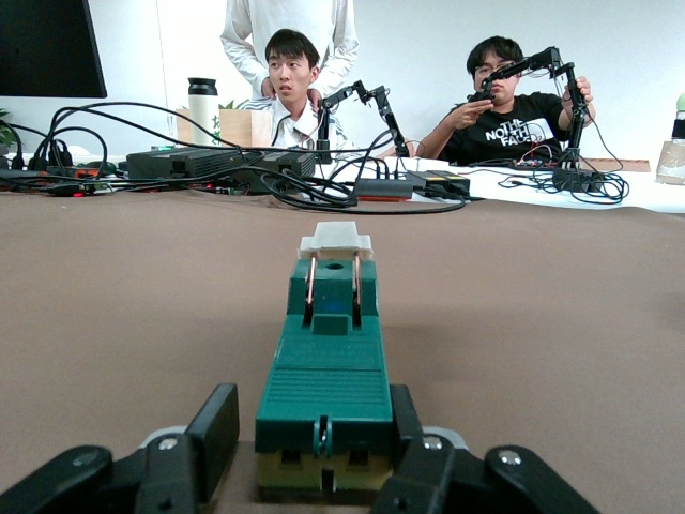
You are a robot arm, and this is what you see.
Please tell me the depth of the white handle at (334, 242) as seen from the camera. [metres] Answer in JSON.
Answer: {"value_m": 0.218}
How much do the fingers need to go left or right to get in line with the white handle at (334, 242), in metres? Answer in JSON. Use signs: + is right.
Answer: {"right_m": 0.004}
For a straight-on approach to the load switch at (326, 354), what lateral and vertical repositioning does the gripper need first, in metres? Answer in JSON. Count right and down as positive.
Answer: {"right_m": 0.003, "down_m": -0.026}
